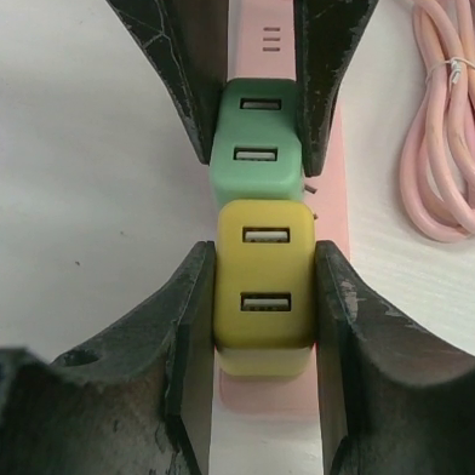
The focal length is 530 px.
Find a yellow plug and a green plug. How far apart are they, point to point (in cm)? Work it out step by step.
Yellow plug: pixel (265, 285), depth: about 12.9 cm
Green plug: pixel (261, 141), depth: about 14.8 cm
Gap across the image: about 3.7 cm
Depth gap = 14.8 - 12.9 = 1.9 cm
Straight-line distance = sqrt(gap across the image^2 + depth gap^2) = sqrt(3.7^2 + 1.9^2) = 4.2 cm
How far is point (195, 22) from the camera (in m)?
0.130
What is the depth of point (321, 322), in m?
0.119
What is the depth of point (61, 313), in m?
0.194
